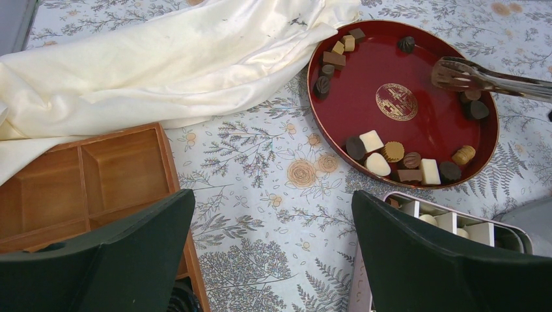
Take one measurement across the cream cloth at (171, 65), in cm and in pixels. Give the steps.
Actual size ≈ 14.5 cm
Edges: (156, 17), (189, 124)
Apparent size = √((189 - 156)² + (124 - 17)²) = 112 px
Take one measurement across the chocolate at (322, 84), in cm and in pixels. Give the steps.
Actual size ≈ 3.6 cm
Edges: (319, 99), (324, 76)
Apparent size = √((324 - 319)² + (99 - 76)²) = 24 px
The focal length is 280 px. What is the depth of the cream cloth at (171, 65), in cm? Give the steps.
Distance = focal length · actual size / apparent size = 280 · 14.5 / 112 = 36.2 cm
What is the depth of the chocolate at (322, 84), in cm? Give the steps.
Distance = focal length · actual size / apparent size = 280 · 3.6 / 24 = 42.0 cm
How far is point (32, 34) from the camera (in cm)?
40.5
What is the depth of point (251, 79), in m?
0.38
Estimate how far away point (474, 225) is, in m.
0.34
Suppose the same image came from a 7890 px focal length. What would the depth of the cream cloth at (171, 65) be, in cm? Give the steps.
Distance = focal length · actual size / apparent size = 7890 · 14.5 / 112 = 1021.5 cm
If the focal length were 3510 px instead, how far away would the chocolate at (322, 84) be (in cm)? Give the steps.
Distance = focal length · actual size / apparent size = 3510 · 3.6 / 24 = 526.5 cm
